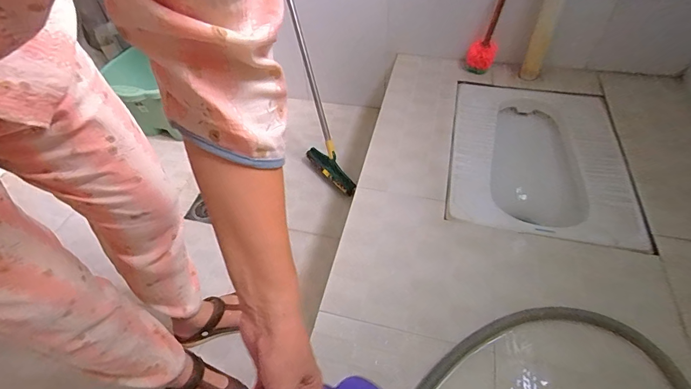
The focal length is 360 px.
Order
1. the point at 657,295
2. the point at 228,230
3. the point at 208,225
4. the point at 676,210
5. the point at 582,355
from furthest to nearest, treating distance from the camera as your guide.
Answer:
the point at 208,225
the point at 676,210
the point at 657,295
the point at 582,355
the point at 228,230

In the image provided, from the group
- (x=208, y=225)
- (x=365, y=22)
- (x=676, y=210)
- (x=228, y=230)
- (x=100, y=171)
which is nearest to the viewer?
(x=228, y=230)

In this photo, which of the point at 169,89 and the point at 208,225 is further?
the point at 208,225

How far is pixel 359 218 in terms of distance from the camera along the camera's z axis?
0.763 metres

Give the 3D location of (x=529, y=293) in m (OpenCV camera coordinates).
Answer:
(0.334, 0.179, 0.653)

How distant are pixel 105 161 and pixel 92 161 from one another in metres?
0.014

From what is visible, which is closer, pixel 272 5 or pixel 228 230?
pixel 272 5

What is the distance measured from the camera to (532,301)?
0.642 meters

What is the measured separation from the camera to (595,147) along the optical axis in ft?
3.083

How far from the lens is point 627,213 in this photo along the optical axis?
0.796 m

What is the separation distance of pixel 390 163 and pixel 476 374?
49.1cm

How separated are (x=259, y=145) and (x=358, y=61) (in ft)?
4.055

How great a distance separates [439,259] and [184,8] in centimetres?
61.1

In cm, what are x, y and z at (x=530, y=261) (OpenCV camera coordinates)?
(36.3, 13.2, 70.8)

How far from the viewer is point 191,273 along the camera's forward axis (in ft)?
2.536

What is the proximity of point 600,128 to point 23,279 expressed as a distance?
1.242 m

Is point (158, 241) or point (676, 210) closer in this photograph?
point (158, 241)

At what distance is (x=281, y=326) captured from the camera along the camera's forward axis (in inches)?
12.18

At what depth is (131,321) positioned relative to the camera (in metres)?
0.611

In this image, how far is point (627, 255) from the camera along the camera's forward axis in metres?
0.709

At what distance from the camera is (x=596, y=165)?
2.958 ft

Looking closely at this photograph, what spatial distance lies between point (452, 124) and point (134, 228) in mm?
799

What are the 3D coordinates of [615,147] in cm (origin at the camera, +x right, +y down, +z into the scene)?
(70.1, -12.2, 93.4)
